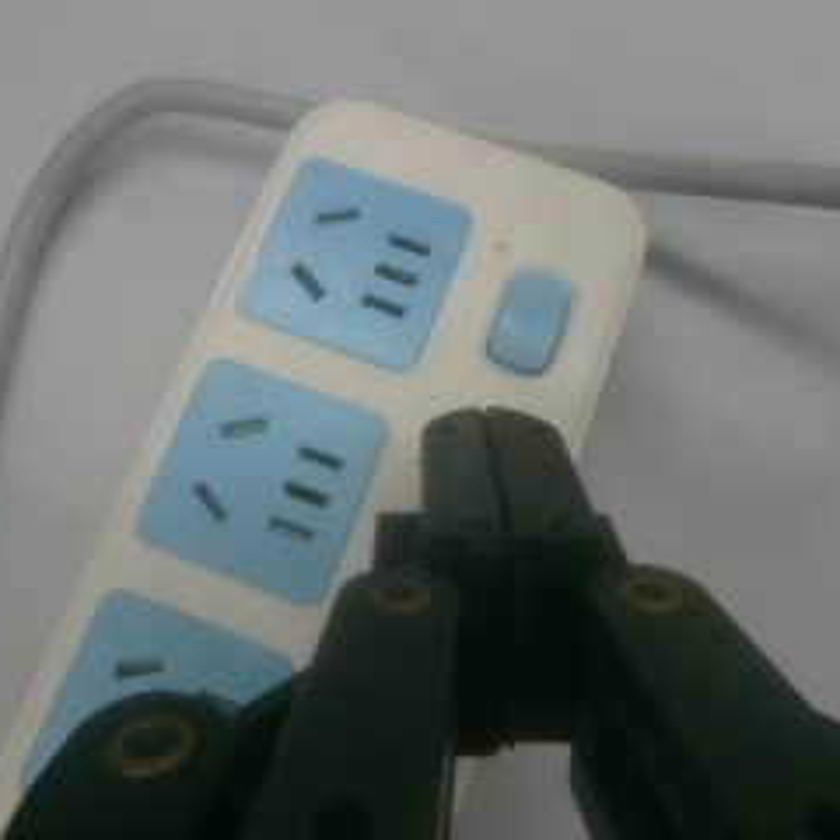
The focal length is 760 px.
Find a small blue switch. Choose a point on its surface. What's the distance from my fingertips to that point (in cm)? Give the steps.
Where the fingertips would meet: pixel (475, 464), depth ≈ 11.2 cm
Small blue switch: pixel (533, 323), depth ≈ 13.4 cm
Ahead = object depth - fingertip depth = 13.4 - 11.2 = 2.2 cm
Right of the fingertips ≈ 1.2 cm
Down from the fingertips ≈ -2.3 cm
Straight-line distance = sqrt(ahead^2 + right^2 + down^2) = sqrt(2.2^2 + 1.2^2 + (-2.3)^2) = 3.4 cm
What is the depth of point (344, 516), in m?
0.13
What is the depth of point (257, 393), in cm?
13.2
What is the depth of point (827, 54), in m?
0.18
